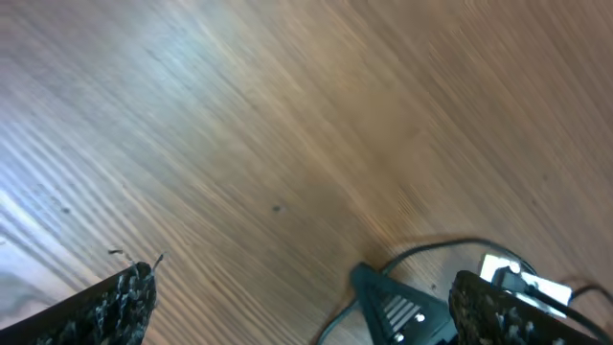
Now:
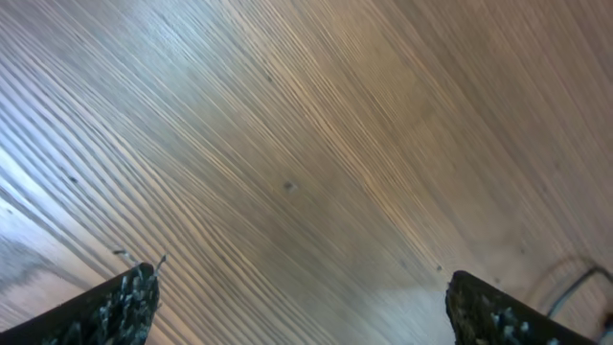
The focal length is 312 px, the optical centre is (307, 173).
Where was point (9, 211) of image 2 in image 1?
[2, 243]
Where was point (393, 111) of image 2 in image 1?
[377, 133]
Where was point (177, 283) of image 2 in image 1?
[169, 310]
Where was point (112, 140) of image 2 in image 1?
[104, 171]
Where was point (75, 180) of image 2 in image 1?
[67, 211]
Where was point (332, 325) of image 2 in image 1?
out of view
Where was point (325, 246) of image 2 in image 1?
[316, 268]
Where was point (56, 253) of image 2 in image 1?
[47, 283]
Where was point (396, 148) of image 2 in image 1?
[382, 168]
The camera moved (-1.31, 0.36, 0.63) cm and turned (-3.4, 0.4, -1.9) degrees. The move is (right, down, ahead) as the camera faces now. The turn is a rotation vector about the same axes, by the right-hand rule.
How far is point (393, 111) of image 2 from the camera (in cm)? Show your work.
Match in image 1: (377, 133)
Lens distortion: small
Corrected for the turn = (377, 133) rotated by (3.4, -0.4, 1.9) degrees = (377, 116)
Parallax in x = 377 - 393 = -16 px
Pixels from centre = 377 - 307 = 70 px
Depth = (focal length · move right - pixels from centre · move ahead) / parallax = (312 · (-1.31) - 70 · 0.63) / (-16) = (-408.72 - 44.1) / (-16) = -452.82 / (-16) = 28.3 cm
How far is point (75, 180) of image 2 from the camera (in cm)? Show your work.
Match in image 1: (67, 211)
Lens distortion: small
Corrected for the turn = (67, 211) rotated by (3.4, -0.4, 1.9) degrees = (64, 184)
Parallax in x = 64 - 75 = -11 px
Pixels from centre = 64 - 307 = -243 px
Depth = (focal length · move right - pixels from centre · move ahead) / parallax = (312 · (-1.31) - (-243) · 0.63) / (-11) = (-408.72 - (-153.09)) / (-11) = -255.63 / (-11) = 23.2 cm
